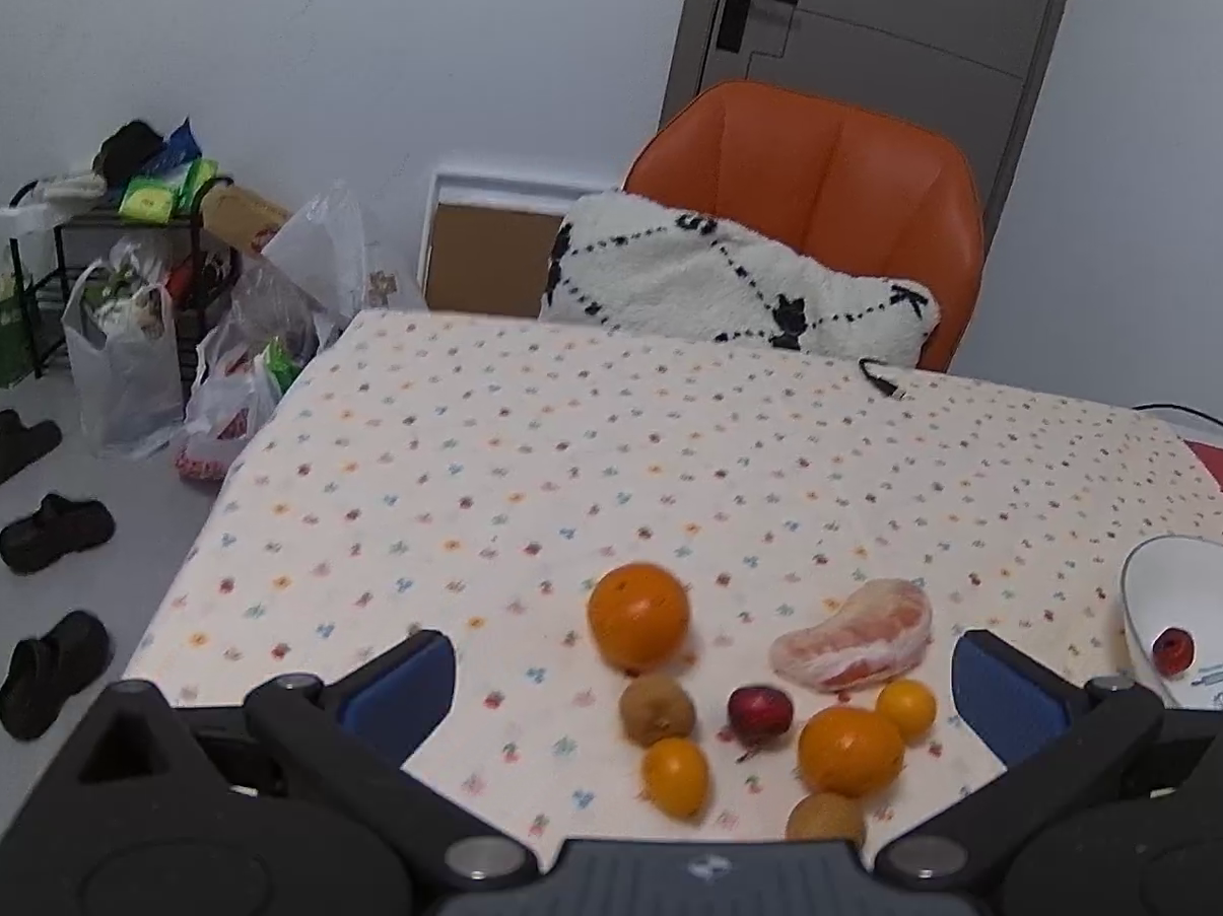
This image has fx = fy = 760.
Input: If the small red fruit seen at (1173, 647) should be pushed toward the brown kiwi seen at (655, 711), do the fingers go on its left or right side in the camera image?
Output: right
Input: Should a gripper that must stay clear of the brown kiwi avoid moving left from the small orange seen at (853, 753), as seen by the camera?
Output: yes
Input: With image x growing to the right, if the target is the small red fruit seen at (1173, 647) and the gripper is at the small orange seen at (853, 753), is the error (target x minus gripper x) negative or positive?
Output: positive
